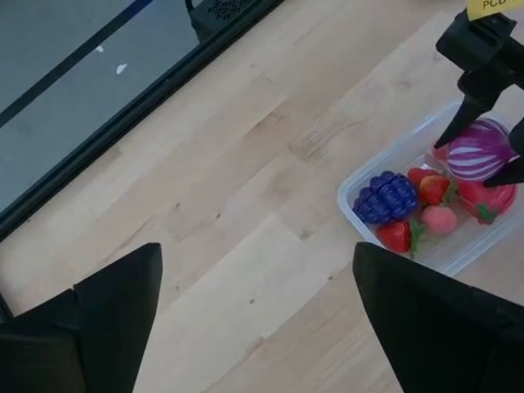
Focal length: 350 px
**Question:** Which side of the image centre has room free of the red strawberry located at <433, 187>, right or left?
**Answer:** Left.

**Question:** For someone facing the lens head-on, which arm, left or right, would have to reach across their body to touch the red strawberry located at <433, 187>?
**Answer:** Right.

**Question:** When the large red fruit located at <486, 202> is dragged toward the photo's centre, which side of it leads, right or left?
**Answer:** Left.

